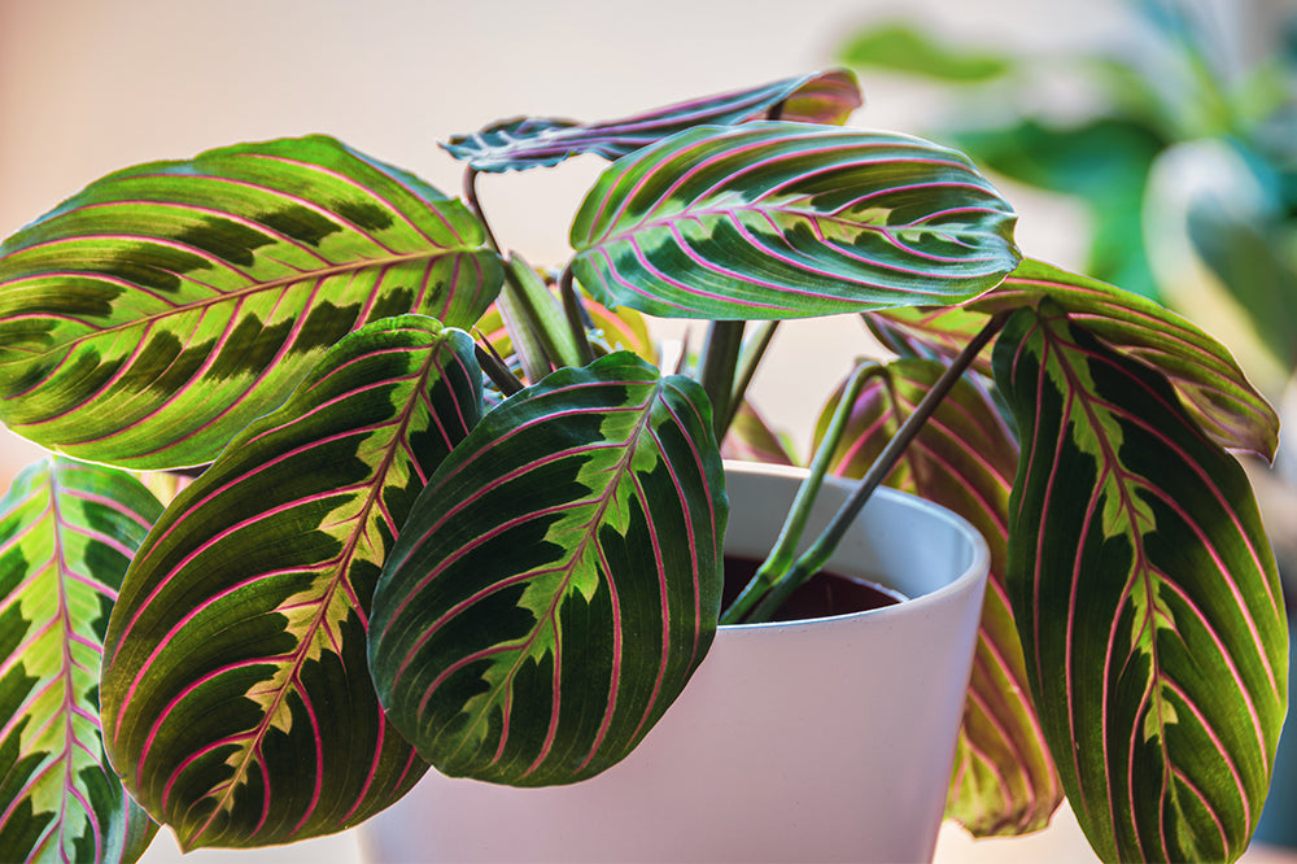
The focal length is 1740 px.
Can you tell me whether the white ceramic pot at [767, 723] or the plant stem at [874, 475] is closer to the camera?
the white ceramic pot
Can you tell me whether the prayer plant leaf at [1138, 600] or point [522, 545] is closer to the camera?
point [522, 545]
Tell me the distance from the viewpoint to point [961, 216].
about 32 centimetres
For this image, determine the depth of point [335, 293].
about 34 centimetres
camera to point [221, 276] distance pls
about 33 centimetres
